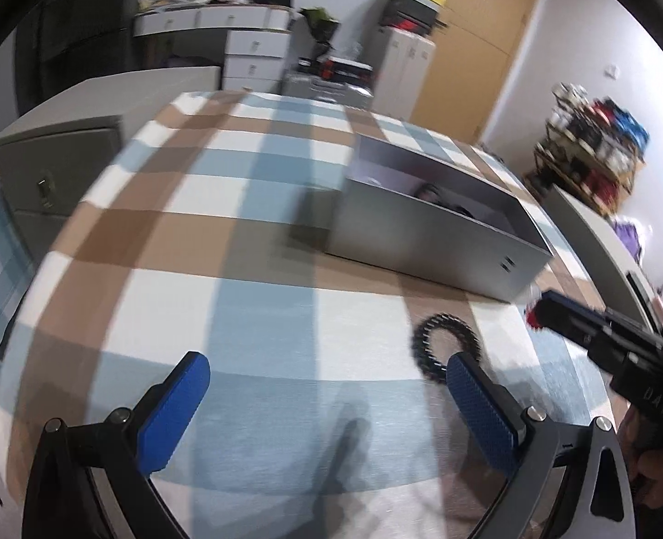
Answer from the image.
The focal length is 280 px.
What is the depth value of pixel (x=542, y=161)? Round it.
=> about 53 in
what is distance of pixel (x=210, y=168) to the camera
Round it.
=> about 10 in
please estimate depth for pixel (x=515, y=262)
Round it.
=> about 7 in
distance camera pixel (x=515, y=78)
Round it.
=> about 63 in
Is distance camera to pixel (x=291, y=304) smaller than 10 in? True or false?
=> true
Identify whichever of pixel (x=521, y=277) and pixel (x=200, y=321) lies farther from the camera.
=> pixel (x=521, y=277)
